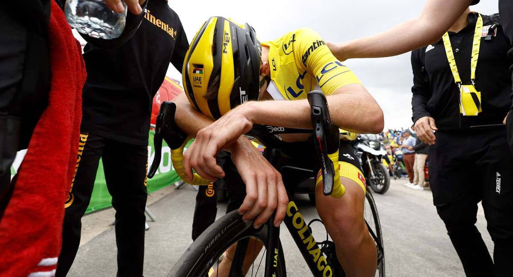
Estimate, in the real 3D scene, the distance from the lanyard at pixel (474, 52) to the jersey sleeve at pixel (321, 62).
I get 765 mm.

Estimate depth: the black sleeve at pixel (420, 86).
That's 1513 mm.

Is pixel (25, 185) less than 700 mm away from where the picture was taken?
Yes.

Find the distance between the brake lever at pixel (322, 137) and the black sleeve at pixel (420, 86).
~1058 mm

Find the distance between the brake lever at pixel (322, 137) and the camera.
Looks like 672 mm.

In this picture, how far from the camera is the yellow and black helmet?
About 881 mm from the camera.

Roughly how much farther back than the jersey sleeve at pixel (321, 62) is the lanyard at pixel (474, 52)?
By about 388 mm.

